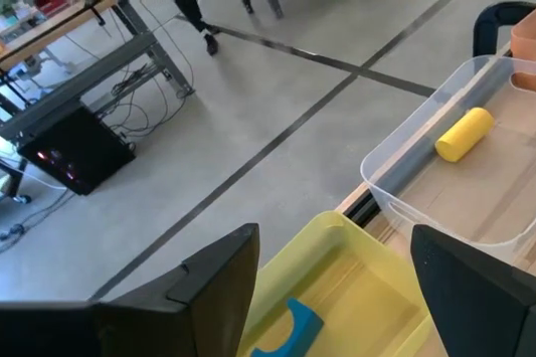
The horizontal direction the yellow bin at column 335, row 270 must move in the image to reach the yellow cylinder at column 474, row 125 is right.
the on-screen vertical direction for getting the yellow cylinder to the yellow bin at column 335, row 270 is down
